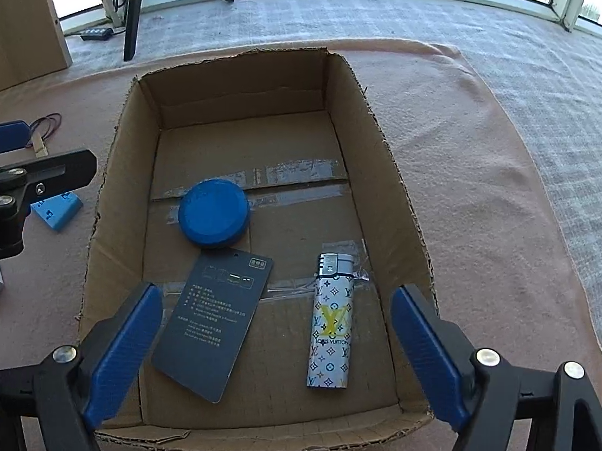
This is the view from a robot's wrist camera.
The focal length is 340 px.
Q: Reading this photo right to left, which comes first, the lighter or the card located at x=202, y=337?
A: The lighter
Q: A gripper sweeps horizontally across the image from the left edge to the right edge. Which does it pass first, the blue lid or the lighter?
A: The blue lid
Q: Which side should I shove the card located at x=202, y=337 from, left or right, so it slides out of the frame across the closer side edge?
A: Right
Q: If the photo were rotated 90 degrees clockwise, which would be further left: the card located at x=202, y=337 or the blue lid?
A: The card
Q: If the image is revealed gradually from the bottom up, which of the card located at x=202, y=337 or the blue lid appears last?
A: The blue lid
